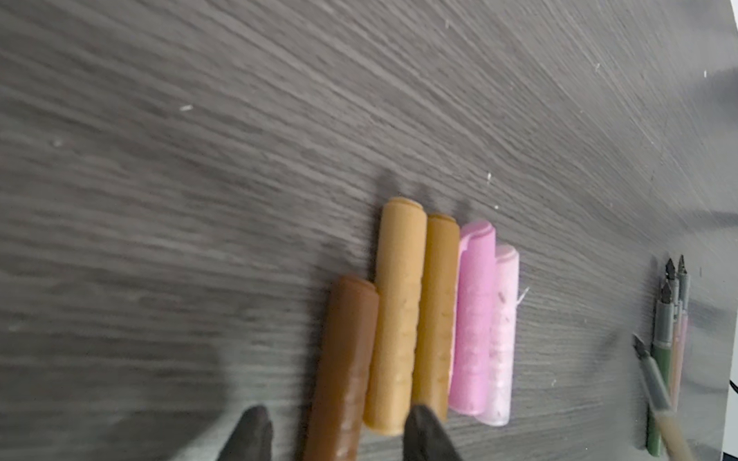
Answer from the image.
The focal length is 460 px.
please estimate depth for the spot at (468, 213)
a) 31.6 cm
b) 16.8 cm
b)
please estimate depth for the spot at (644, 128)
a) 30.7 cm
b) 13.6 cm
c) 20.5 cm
a)
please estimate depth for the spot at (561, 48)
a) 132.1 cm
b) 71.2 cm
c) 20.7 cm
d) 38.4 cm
c)
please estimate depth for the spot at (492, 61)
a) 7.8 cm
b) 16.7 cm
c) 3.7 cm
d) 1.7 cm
b)
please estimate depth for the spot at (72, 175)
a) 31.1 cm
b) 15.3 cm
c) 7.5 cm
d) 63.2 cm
c)
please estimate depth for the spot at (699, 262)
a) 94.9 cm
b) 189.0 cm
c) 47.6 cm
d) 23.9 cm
c)
